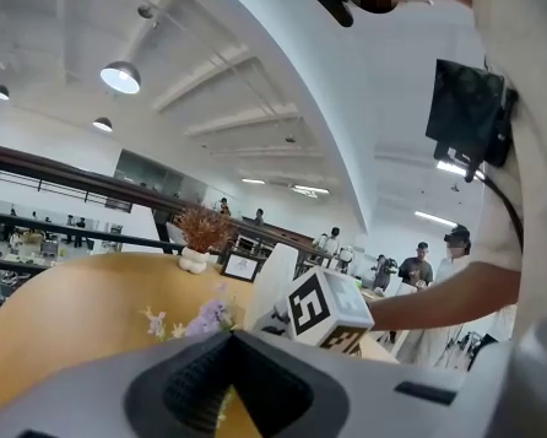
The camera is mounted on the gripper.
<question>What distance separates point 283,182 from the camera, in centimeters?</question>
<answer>Approximately 581.4 cm</answer>
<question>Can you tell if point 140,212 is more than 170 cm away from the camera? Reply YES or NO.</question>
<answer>YES</answer>
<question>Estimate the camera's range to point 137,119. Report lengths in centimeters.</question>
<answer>Approximately 389.0 cm</answer>
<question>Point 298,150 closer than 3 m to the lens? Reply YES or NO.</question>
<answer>NO</answer>
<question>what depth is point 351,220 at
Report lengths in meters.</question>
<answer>Approximately 5.392 m</answer>
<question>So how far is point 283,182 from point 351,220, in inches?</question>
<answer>Approximately 89.2 in</answer>
